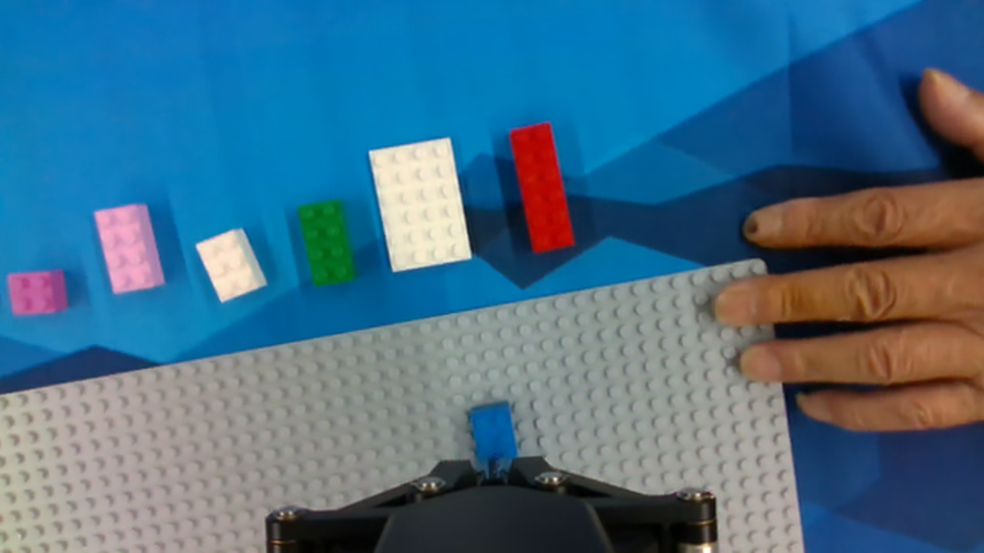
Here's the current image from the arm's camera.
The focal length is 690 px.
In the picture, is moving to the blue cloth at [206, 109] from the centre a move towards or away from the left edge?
towards
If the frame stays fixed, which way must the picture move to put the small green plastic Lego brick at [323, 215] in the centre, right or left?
right
